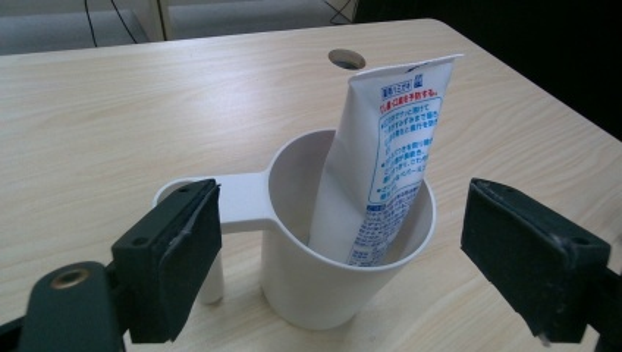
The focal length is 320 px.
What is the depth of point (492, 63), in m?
0.47
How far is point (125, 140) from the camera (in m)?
0.26
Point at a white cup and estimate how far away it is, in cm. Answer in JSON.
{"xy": [319, 289], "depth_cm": 13.5}
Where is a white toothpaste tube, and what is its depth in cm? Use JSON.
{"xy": [376, 159], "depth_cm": 11.2}
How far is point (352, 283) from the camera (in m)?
0.12
